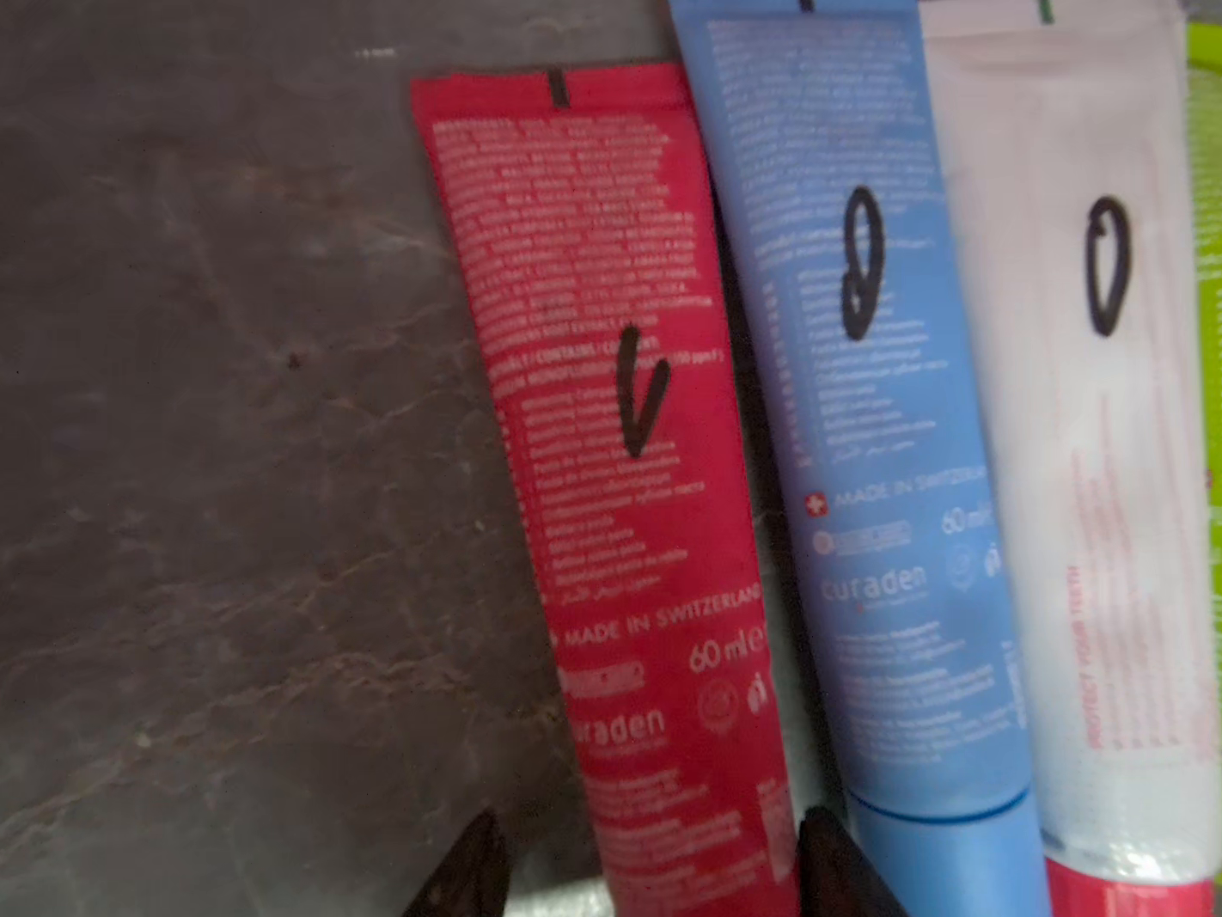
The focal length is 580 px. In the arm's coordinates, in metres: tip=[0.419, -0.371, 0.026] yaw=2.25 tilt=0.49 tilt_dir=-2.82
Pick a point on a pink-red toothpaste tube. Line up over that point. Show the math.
Pink-red toothpaste tube: at (568, 155)
Spot straight below the gripper: (653, 838)
Offset right in the picture: about -0.014 m
Offset up in the picture: about 0.102 m
Picture right, in the arm's axes = (cos(yaw), sin(yaw)) = (cos(2.25), sin(2.25)) = (-0.628, 0.778)
Picture up, in the arm's axes = (-sin(yaw), cos(yaw)) = (-0.778, -0.628)
Move = offset right * picture right + offset up * picture up = -0.014 * (-0.628, 0.778) + 0.102 * (-0.778, -0.628) = (-0.071, -0.075) m
Goal = tip + move = (0.419, -0.371) + (-0.071, -0.075) = (0.348, -0.446) m
Distance to move = sqrt((-0.071)^2 + (-0.075)^2) = 0.103 m
Lined up already (within 0.02 m)? 0.103 >= 0.02, so no
